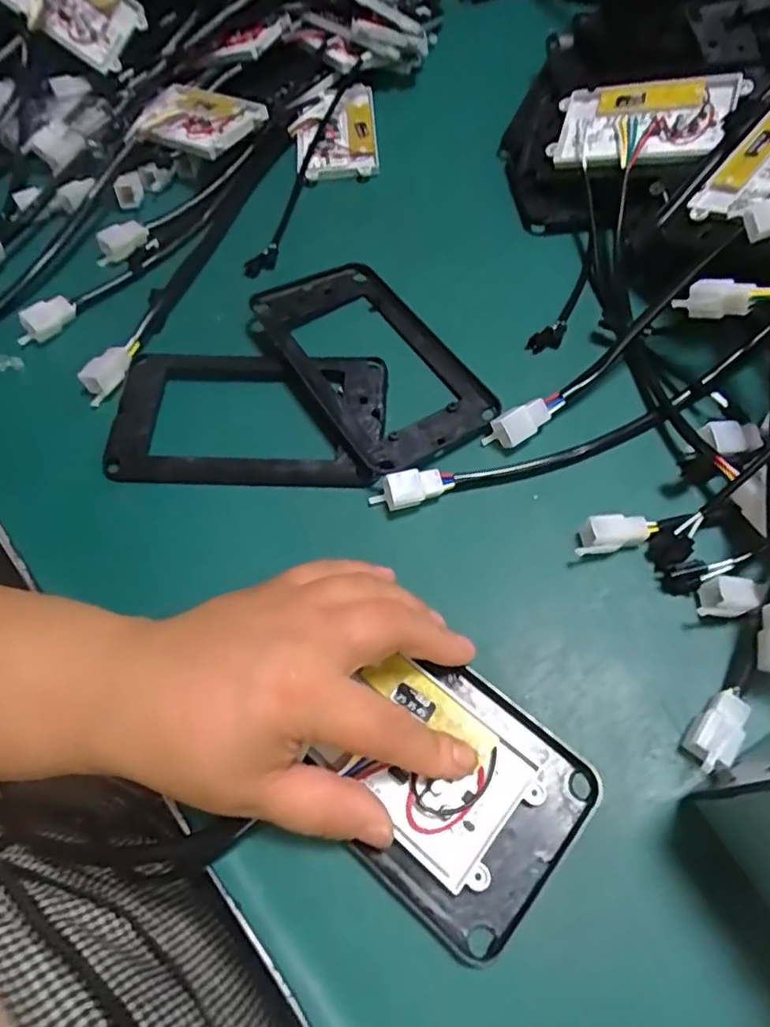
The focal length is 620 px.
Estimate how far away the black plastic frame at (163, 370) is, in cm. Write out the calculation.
Opposite edges: (114, 418), (384, 424)
Real size ≈ 15.5 cm
Size in the image = √((384 - 114)² + (424 - 418)²) = 270 px
Distance from the camera = focal length · real size / size in the image = 620 · 15.5 / 270 = 35.6 cm
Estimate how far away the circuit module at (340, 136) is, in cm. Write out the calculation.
Opposite edges: (356, 84), (356, 178)
Real size ≈ 7.1 cm
Size in the image = 178 - 84 = 94 px
Distance from the camera = focal length · real size / size in the image = 620 · 7.1 / 94 = 46.8 cm
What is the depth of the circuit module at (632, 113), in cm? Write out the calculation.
Opposite edges: (558, 108), (753, 88)
Real size ≈ 12.9 cm
Size in the image = √((753 - 558)² + (108 - 88)²) = 196 px
Distance from the camera = focal length · real size / size in the image = 620 · 12.9 / 196 = 40.8 cm
